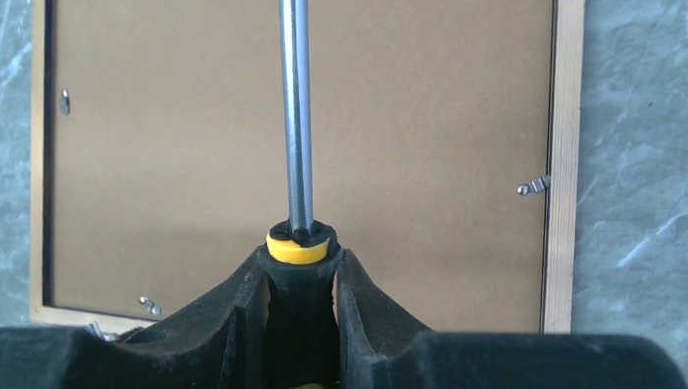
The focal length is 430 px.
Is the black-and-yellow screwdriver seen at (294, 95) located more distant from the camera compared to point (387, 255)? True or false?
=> false
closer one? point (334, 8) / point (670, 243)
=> point (670, 243)
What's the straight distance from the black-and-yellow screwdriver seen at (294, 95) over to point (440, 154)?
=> 8.6 inches
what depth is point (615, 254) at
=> 11.0 inches
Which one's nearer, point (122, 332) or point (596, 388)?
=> point (596, 388)
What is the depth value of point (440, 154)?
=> 12.0 inches
